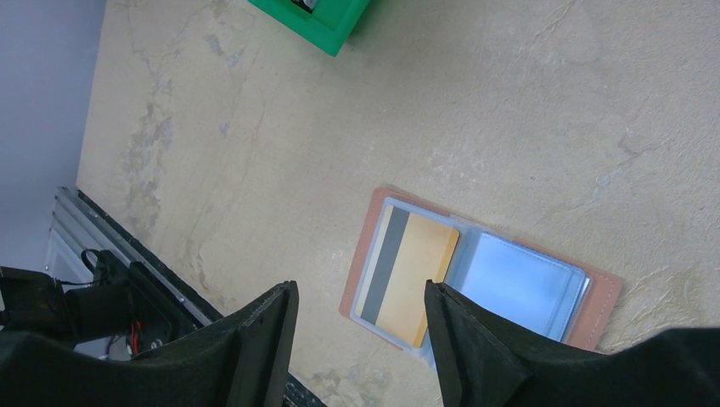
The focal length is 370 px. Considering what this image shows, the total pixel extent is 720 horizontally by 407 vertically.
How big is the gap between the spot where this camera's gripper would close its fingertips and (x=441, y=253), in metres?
0.10

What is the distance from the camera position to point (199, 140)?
15.74 inches

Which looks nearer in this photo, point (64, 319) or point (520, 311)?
point (520, 311)

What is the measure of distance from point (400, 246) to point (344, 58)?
15.8 cm

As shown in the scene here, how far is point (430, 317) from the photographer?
5.44 inches

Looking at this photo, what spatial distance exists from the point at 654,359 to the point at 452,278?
0.20 meters

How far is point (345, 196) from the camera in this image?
0.964 feet

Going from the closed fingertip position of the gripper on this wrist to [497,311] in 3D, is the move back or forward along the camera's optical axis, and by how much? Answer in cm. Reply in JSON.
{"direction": "forward", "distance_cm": 6.7}

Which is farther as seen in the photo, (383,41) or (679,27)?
(383,41)

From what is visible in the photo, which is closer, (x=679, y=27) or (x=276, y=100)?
(x=679, y=27)

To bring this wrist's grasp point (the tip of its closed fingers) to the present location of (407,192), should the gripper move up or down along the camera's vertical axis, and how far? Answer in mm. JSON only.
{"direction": "up", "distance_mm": 37}

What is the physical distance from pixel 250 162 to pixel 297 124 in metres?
0.07

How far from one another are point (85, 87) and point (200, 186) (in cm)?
34.9

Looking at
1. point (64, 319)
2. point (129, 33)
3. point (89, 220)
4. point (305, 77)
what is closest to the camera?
point (305, 77)

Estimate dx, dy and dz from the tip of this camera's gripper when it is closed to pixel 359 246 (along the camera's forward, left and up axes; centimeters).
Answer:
(13.5, 0.4, -0.3)

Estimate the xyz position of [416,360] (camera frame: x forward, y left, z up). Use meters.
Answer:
(0.259, -0.035, -0.107)

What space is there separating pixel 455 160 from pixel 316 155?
4.78 inches

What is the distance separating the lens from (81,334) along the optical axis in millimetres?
396

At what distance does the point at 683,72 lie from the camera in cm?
18.1

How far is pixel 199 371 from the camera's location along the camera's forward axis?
0.06 m

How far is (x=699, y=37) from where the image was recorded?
0.18 meters

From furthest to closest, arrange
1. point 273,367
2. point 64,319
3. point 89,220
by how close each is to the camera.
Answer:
1. point 89,220
2. point 64,319
3. point 273,367

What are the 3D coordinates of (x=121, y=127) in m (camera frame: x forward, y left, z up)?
(0.500, 0.336, 0.111)

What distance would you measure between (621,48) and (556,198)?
0.282 ft

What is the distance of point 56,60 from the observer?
52.9 cm

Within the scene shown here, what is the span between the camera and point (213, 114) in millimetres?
387

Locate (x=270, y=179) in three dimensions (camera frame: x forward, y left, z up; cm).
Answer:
(34.0, 8.9, 2.7)
